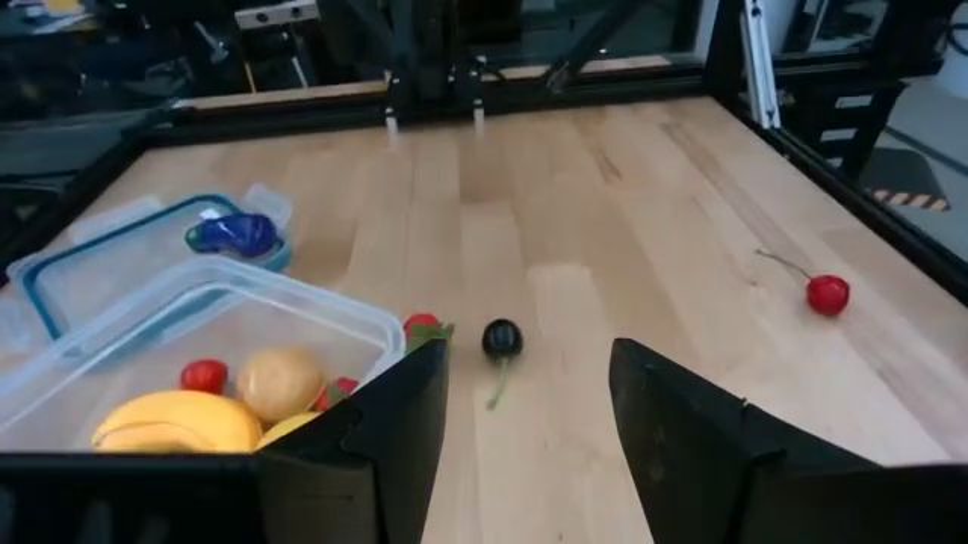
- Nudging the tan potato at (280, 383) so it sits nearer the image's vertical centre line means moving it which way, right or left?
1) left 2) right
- 2) right
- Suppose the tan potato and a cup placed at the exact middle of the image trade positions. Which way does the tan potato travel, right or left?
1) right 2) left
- 1) right
